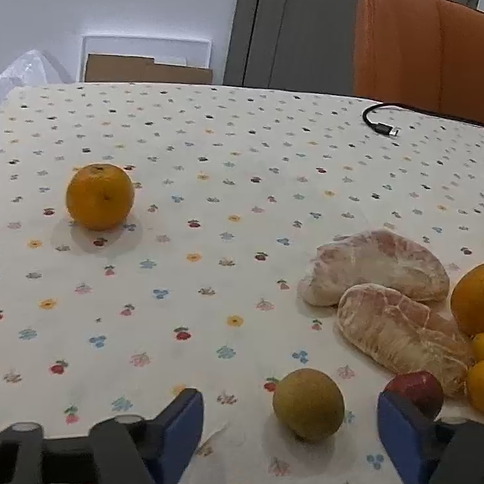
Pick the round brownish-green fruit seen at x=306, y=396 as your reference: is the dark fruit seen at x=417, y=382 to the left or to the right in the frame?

Right.

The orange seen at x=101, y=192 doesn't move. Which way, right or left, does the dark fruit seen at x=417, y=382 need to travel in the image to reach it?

Left.

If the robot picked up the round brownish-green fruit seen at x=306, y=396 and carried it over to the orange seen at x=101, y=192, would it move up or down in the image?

Up.

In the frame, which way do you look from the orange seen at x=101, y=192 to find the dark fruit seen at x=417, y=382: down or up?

Down.

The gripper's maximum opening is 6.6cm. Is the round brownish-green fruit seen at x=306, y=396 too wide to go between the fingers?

Nope.

